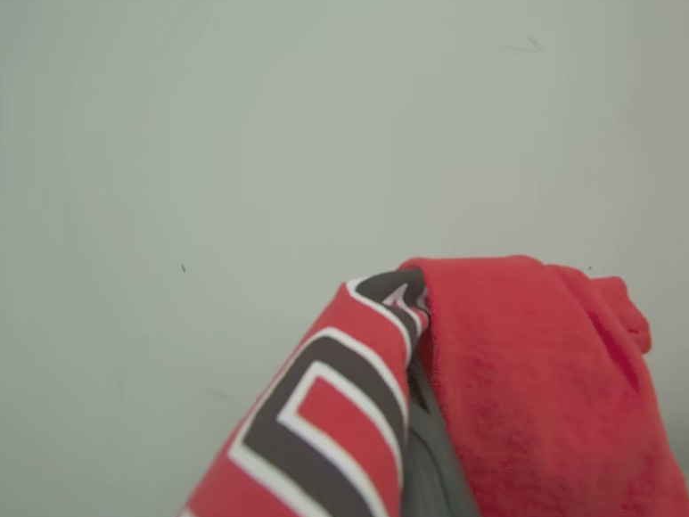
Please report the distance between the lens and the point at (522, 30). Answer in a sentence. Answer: From where the picture was taken, the point at (522, 30) is about 0.500m away.
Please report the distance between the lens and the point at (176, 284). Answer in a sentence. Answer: From where the picture was taken, the point at (176, 284) is about 0.493m away.
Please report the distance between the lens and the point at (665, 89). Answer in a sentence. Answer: From where the picture was taken, the point at (665, 89) is about 0.528m away.
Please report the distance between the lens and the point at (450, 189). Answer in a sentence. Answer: From where the picture was taken, the point at (450, 189) is about 0.516m away.
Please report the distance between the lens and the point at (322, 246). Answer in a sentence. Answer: From where the picture was taken, the point at (322, 246) is about 0.507m away.
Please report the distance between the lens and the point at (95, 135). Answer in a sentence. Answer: From where the picture was taken, the point at (95, 135) is about 0.464m away.
